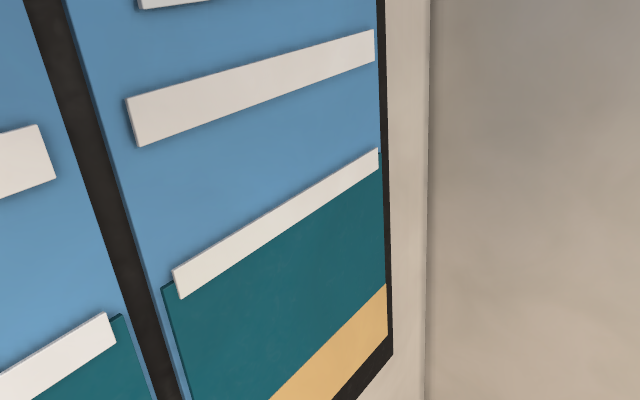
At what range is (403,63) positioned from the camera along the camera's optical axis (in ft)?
3.943

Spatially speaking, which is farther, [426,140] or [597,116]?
[426,140]

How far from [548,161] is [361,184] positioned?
21.68 inches

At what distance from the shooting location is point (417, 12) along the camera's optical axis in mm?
1202

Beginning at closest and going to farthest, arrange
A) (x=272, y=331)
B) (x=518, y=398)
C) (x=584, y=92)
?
(x=272, y=331) → (x=584, y=92) → (x=518, y=398)

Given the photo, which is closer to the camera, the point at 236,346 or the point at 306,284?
the point at 236,346

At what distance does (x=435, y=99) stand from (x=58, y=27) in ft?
3.435

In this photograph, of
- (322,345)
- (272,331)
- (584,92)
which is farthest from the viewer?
(584,92)

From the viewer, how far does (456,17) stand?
1.216 meters

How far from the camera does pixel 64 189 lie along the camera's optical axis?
522 mm

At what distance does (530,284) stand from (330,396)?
2.294 ft

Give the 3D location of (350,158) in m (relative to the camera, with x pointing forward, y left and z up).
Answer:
(0.958, -0.062, 0.084)

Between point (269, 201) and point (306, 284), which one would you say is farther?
point (306, 284)

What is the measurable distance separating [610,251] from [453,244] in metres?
0.434

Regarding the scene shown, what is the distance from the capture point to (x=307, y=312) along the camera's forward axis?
37.02 inches

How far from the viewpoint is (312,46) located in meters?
0.778

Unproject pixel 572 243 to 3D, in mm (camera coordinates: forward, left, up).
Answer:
(1266, -675, -116)

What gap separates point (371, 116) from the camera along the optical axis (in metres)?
0.987

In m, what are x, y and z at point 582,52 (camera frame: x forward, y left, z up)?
(1.074, -0.595, 0.334)

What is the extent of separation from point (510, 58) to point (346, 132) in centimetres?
53.5

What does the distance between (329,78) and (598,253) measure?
0.881 m

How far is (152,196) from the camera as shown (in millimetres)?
613

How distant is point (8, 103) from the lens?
462mm
